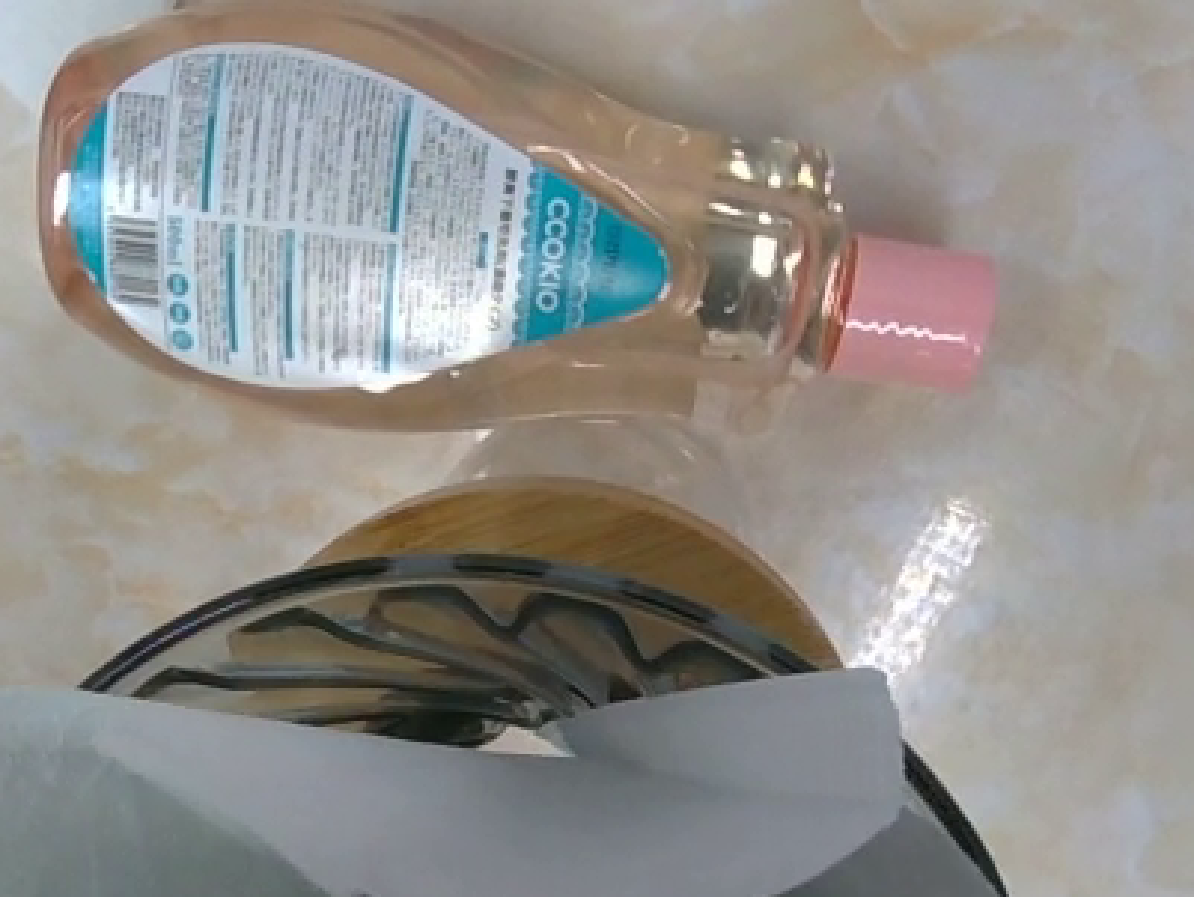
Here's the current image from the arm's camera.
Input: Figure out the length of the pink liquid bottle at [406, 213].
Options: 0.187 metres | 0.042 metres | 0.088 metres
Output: 0.187 metres
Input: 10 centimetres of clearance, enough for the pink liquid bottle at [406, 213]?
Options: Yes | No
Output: Yes
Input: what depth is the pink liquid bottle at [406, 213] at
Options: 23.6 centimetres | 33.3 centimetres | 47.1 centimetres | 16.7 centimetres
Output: 23.6 centimetres
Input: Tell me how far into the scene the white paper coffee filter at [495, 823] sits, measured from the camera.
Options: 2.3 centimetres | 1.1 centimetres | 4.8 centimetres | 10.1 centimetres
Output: 10.1 centimetres
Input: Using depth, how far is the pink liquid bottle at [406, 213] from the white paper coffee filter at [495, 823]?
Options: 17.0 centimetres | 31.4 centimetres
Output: 17.0 centimetres
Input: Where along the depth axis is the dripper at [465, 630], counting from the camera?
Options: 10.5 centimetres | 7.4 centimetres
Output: 10.5 centimetres
